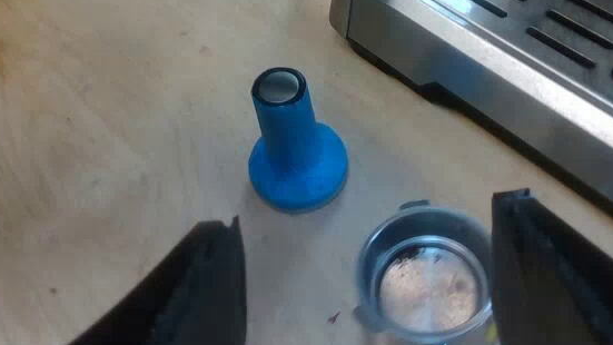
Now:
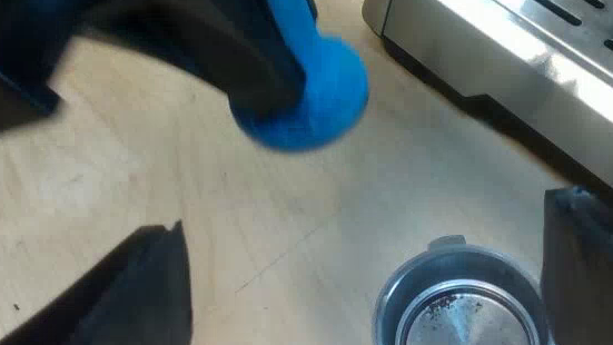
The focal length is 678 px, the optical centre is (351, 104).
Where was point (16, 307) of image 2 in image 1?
[53, 292]
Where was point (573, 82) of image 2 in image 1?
[502, 67]
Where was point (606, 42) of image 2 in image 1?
[528, 30]
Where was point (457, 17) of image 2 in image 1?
[405, 18]
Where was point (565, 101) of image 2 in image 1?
[498, 84]
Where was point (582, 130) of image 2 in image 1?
[512, 106]
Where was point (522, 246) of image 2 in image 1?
[473, 206]
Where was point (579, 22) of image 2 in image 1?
[505, 15]
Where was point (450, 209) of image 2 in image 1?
[412, 181]
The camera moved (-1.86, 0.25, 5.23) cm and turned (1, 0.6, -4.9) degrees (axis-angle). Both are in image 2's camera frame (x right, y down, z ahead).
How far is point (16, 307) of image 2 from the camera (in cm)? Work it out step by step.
Same point in image 1: (53, 292)
Lens distortion: small
Corrected for the turn = (53, 292) rotated by (-1, -0.6, 4.9) degrees = (27, 279)
Shift in y = 279 - 307 = -28 px
Pixels from centre = 279 - 104 = 175 px
Depth = (focal length * move down - pixels from centre * move ahead) / shift = (678 * 0.25 - 175 * 5.23) / (-28) = (169.5 - 915.25) / (-28) = -745.75 / (-28) = 26.6 cm
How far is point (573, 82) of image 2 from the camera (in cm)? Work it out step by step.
Same point in image 1: (502, 67)
Lens distortion: small
Corrected for the turn = (502, 67) rotated by (-1, -0.6, 4.9) degrees = (497, 92)
Shift in x = 497 - 573 = -76 px
Pixels from centre = 497 - 351 = 146 px
Depth = (focal length * move right - pixels from centre * move ahead) / shift = (678 * (-1.86) - 146 * 5.23) / (-76) = (-1261.08 - 763.58) / (-76) = -2024.66 / (-76) = 26.6 cm
